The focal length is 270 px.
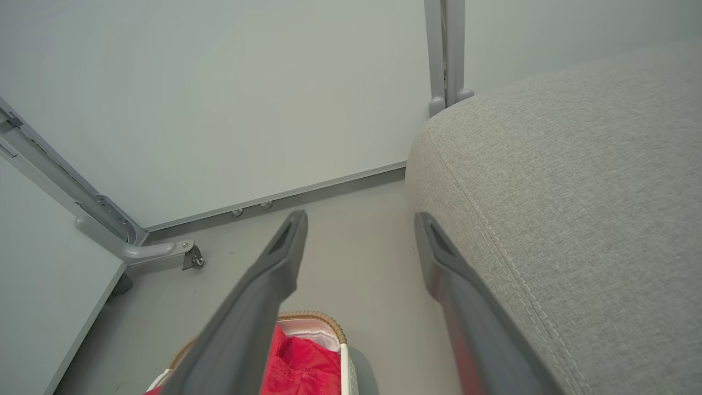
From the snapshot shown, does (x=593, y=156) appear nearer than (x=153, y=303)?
Yes

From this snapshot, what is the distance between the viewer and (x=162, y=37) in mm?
550

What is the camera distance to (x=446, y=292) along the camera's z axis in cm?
7.6

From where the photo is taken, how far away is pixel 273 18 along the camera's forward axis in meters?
0.546

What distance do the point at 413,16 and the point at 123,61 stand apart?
0.645 meters

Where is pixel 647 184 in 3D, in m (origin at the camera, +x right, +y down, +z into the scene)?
(0.223, -0.024, 0.191)

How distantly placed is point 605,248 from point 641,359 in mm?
72

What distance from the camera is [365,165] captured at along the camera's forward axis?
0.808 meters

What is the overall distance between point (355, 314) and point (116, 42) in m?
0.784

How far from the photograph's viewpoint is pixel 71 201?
70.2 centimetres

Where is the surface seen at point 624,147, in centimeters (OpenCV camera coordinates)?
(23.6, -6.0, 22.1)

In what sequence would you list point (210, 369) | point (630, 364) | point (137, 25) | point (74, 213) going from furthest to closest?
point (74, 213) → point (137, 25) → point (630, 364) → point (210, 369)

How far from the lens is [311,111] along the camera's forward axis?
0.686m

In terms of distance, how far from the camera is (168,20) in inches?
20.86

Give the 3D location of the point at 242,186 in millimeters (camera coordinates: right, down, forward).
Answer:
(-340, -95, 837)

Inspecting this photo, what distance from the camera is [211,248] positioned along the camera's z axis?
2.973 ft

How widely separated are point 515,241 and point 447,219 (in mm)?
85

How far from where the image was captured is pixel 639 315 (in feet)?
0.486

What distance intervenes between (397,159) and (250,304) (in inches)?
30.41

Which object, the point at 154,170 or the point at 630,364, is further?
the point at 154,170

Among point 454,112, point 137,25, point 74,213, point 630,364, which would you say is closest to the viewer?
point 630,364

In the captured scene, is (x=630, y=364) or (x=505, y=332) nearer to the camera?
(x=505, y=332)

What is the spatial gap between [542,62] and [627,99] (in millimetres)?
482
